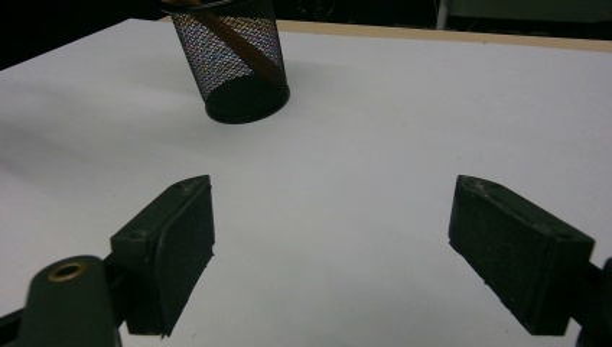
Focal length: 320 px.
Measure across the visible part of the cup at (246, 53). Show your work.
True size ≈ 7.6 cm
Endpoints: (189, 64), (280, 47)
Size in pixels = sqrt((280 - 189)^2 + (64 - 47)^2) = 93 px
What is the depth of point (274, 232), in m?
0.19
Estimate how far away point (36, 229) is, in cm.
21.6
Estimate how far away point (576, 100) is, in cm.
24.4
